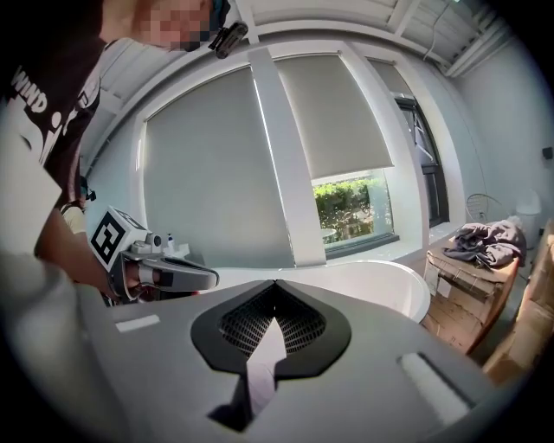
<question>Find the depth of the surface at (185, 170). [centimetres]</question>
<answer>103.4 centimetres, roughly.</answer>
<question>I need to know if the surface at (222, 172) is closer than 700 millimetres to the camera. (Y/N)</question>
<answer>N</answer>
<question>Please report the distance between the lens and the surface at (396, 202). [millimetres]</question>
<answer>Approximately 930 millimetres.</answer>
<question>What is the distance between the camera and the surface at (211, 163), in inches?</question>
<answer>That's 39.6 inches.</answer>
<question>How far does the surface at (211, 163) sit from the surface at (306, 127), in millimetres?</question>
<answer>836 millimetres or so.</answer>
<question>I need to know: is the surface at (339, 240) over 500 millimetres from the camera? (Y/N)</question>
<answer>Y</answer>
